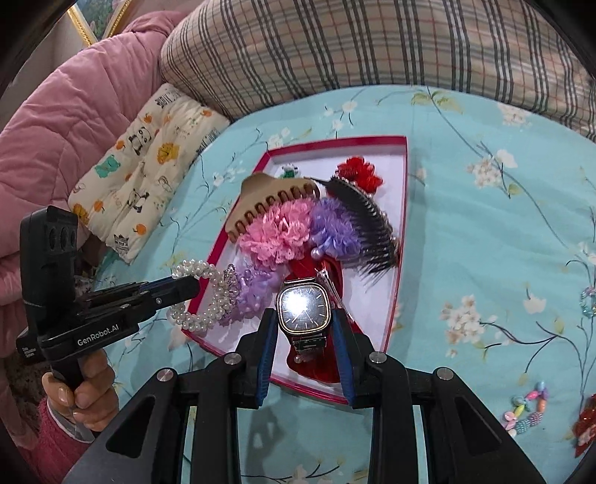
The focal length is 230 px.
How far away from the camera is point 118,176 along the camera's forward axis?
0.373 m

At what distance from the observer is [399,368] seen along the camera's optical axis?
0.231ft

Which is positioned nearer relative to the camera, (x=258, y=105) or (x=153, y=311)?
(x=153, y=311)

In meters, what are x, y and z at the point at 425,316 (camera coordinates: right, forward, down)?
(0.102, 0.166, 0.051)

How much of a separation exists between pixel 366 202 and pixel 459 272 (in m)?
0.110

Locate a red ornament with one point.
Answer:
(585, 424)

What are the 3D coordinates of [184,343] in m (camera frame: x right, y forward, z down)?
(-0.145, 0.238, 0.108)

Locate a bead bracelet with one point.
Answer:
(527, 409)

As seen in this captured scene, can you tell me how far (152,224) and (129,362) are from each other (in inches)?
11.78

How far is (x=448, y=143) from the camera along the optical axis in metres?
0.220

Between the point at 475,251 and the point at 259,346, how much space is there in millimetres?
204

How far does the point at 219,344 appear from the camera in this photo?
225 millimetres

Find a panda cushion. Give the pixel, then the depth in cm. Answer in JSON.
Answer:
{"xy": [149, 156], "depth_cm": 43.0}

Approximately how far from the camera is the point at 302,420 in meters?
0.155

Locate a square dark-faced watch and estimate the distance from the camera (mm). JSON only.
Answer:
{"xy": [303, 306], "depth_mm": 117}

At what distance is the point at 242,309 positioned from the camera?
8.78 inches

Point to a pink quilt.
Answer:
(67, 130)

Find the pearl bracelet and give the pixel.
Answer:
(208,298)

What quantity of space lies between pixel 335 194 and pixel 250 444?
25.7 centimetres

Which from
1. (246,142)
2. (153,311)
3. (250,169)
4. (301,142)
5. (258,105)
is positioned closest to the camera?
(153,311)

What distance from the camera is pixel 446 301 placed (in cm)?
16.4

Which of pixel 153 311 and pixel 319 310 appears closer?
pixel 319 310

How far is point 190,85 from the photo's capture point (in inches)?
17.07
